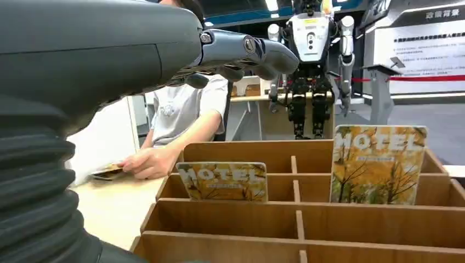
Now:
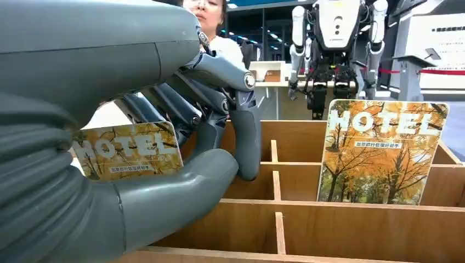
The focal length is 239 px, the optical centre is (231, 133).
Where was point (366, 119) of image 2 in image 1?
[363, 139]
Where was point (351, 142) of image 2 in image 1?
[354, 157]
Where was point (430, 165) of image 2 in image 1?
[418, 174]
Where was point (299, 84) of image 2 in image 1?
[279, 97]
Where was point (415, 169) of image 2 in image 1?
[406, 177]
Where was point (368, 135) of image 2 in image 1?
[366, 151]
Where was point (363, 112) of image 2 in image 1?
[361, 134]
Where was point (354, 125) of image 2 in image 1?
[355, 144]
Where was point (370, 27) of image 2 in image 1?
[340, 41]
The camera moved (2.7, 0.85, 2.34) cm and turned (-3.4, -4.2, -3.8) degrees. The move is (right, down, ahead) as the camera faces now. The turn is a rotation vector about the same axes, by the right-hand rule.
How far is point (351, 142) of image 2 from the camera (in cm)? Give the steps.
Match in image 1: (354, 157)
Lens distortion: small
Without the rotation = (354, 157) rotated by (3.4, 4.2, 3.8) degrees = (375, 152)
Disparity in x = 375 − 351 = 24 px
Pixels from centre = 375 − 231 = 144 px
Depth = (focal length × move right − pixels from centre × move ahead) / disparity = (239 × 2.7 − 144 × 2.34) / 24 = (645.3 − 336.96) / 24 = 308.34 / 24 = 12.8 cm
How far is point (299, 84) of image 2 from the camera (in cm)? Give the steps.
Match in image 1: (279, 97)
Lens distortion: small
Without the rotation = (279, 97) rotated by (3.4, 4.2, 3.8) degrees = (301, 86)
Disparity in x = 301 − 299 = 2 px, too small to triangulate
Depth ≈ 256.5 cm
